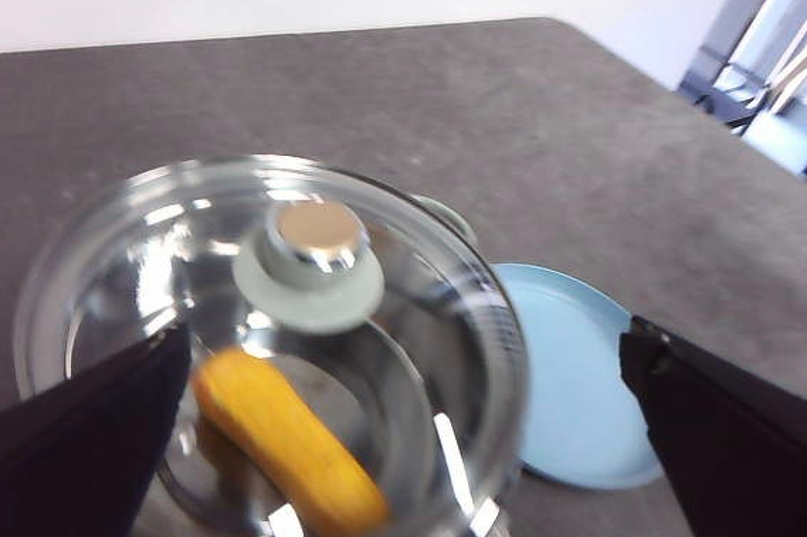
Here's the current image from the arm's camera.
[request] Operator check: the lid seen at 287,295 left or right of TCP?
[reply] Hmm, left.
[request] How far ahead, along the approach direction, is the lid seen at 287,295 from the gripper fingers? (Unit: millimeters)
[reply] That'd be 147 mm.
